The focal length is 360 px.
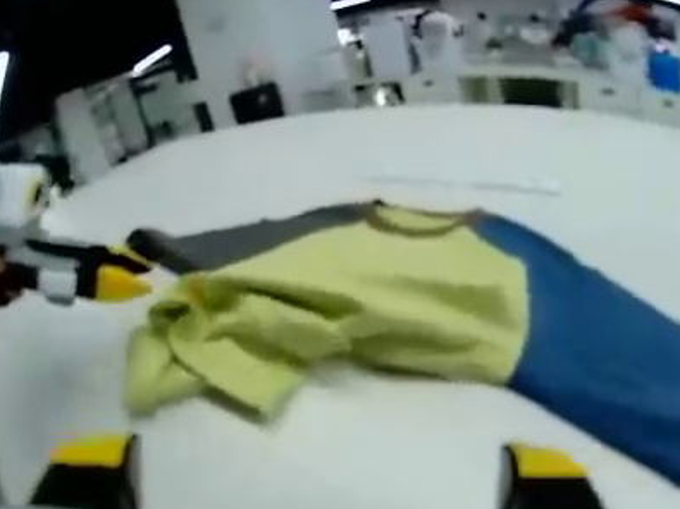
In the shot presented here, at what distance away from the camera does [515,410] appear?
171mm

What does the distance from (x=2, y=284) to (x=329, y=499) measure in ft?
0.99

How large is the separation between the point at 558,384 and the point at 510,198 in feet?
0.89

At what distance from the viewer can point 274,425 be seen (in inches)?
7.57

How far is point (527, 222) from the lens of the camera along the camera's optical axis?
33.7cm

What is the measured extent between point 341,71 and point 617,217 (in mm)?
2539

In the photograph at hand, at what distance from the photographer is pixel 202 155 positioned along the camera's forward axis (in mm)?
1068

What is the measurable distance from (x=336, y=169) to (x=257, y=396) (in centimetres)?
45.7

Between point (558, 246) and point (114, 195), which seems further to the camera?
point (114, 195)

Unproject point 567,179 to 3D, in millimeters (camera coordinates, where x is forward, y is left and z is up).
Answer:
(411, -307, 104)

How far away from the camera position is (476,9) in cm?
474.4

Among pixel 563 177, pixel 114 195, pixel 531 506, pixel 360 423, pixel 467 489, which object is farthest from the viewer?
pixel 114 195

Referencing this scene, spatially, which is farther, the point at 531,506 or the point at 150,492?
the point at 150,492

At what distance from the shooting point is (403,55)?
2.19 meters

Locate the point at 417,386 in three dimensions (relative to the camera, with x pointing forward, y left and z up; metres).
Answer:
(0.202, -0.047, -0.078)

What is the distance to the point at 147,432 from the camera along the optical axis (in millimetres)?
196

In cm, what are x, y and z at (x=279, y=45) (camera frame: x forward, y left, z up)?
(248.3, 44.1, 166.1)

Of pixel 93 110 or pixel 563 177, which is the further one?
pixel 93 110

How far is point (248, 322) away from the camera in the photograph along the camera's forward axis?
23.1cm

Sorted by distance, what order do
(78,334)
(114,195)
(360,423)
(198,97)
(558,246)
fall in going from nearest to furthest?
(360,423) < (558,246) < (78,334) < (114,195) < (198,97)

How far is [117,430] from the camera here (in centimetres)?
19.8

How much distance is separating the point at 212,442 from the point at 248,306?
0.09 m

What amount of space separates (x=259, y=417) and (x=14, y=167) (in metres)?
0.28
